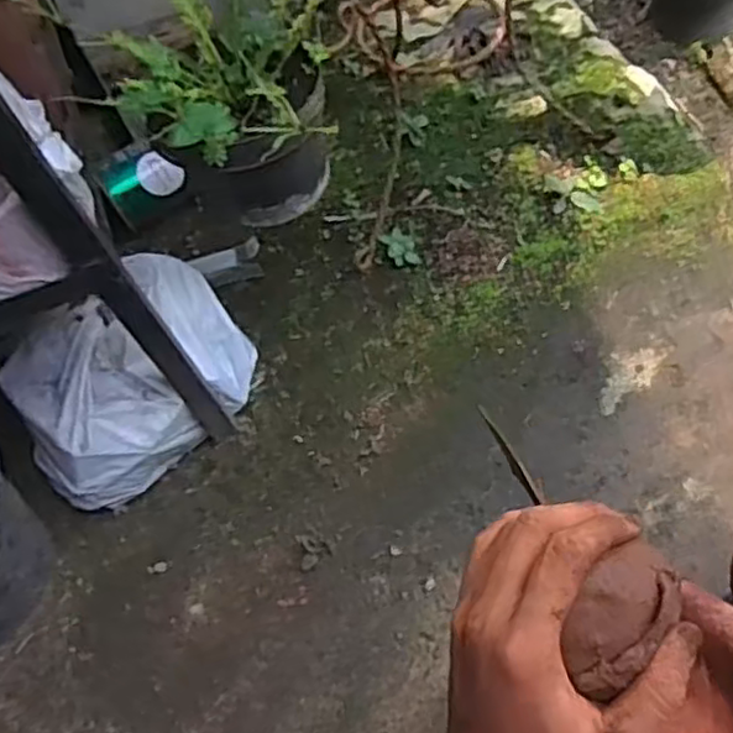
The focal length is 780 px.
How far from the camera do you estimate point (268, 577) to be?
894 millimetres

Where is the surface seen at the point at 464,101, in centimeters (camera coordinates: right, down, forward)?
(16.2, -42.1, 126.4)

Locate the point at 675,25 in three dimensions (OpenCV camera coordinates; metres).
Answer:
(0.401, -0.442, 0.981)

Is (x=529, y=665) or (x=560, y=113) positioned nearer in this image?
(x=529, y=665)

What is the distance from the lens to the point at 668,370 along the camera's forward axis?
93.2cm

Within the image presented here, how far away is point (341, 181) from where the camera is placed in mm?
1208

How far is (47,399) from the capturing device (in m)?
0.945

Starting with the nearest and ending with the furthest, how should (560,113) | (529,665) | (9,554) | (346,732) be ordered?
(529,665) → (346,732) → (9,554) → (560,113)

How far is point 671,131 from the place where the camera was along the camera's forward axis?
1149 mm

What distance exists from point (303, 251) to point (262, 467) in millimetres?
332

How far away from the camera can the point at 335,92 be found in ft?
4.324

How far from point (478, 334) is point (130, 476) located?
17.68 inches

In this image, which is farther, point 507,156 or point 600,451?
point 507,156

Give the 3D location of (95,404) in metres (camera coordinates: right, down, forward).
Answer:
(-0.286, 0.044, 0.915)

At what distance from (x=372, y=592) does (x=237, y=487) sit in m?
0.215

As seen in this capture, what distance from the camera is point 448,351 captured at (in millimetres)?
1010

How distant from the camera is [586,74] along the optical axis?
4.131ft

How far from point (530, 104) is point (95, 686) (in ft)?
3.266

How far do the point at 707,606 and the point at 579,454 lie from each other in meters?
0.570

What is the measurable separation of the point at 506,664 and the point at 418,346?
0.730 metres

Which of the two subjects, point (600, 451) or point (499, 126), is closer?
point (600, 451)

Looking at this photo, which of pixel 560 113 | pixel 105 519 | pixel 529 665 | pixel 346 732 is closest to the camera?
pixel 529 665

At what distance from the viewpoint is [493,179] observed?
115.6cm
